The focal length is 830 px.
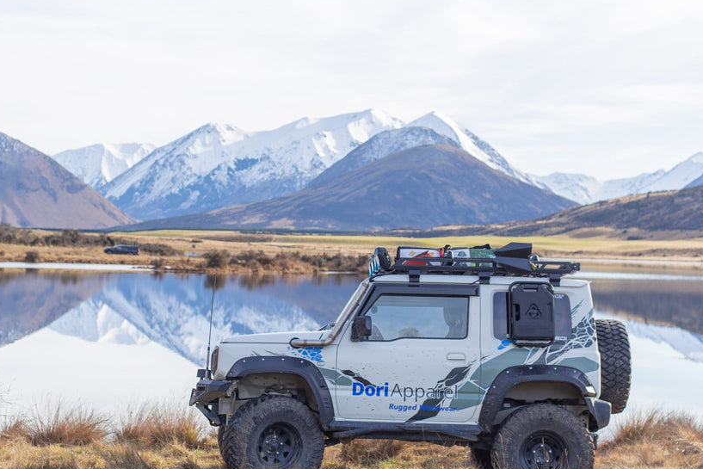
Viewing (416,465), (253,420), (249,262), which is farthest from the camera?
(249,262)

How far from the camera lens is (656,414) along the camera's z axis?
597 inches

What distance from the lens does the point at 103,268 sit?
5472cm

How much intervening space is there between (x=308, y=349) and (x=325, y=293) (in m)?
30.8

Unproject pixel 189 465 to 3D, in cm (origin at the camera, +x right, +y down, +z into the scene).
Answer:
(-204, 291, 1047)

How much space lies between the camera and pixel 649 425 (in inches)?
553

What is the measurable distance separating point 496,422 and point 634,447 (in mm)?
4661

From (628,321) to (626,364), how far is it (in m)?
22.6

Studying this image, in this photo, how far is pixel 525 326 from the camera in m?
9.39

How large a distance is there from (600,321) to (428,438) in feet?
9.47

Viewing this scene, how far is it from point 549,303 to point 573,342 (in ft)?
1.80

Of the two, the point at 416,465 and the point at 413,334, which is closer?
the point at 413,334

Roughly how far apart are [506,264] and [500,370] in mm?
1216

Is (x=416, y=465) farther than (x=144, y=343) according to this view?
No

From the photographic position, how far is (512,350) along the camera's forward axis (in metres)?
9.52

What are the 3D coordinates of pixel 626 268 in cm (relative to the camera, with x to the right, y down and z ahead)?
(2457, 306, 7495)

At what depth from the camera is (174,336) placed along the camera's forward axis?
25749mm

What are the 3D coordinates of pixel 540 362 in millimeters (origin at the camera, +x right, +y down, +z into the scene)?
(2148, 1456, 9537)

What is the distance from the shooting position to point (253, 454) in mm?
9337

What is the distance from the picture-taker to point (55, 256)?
6237 centimetres

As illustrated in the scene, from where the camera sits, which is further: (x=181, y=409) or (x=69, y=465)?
(x=181, y=409)

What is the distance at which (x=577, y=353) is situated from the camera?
9.57 meters

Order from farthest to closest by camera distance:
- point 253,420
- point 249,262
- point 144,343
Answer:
point 249,262 > point 144,343 > point 253,420
